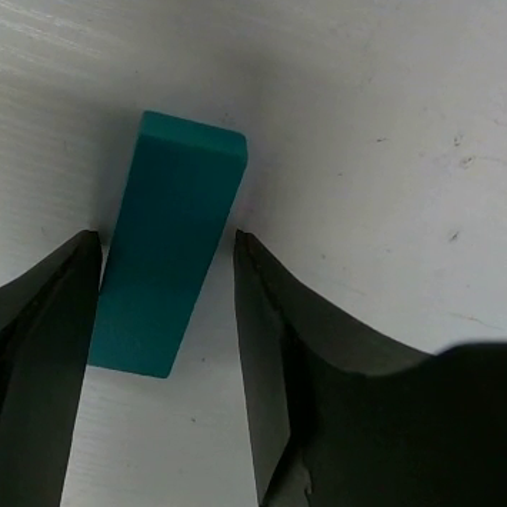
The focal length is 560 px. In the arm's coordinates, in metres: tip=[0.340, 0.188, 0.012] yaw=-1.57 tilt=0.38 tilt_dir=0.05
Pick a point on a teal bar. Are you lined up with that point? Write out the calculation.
Teal bar: at (187, 164)
Going straight down, the gripper lands at: (166, 246)
Error right in the picture ≈ 0.006 m
Error up in the picture ≈ 0.029 m
Picture right, in the arm's axes = (cos(yaw), sin(yaw)) = (cos(-1.57), sin(-1.57)) = (0.001, -1.000)
Picture up, in the arm's axes = (-sin(yaw), cos(yaw)) = (1.000, 0.001)
Move = error right · picture right + error up · picture up = 0.006 · (0.001, -1.000) + 0.029 · (1.000, 0.001) = (0.029, -0.006) m
Goal = tip + move = (0.340, 0.188) + (0.029, -0.006) = (0.369, 0.182) m
Length of the move = √(0.029² + (-0.006)²) = 0.030 m
Lined up (within 0.02 m)? 0.030 ≥ 0.02, so no
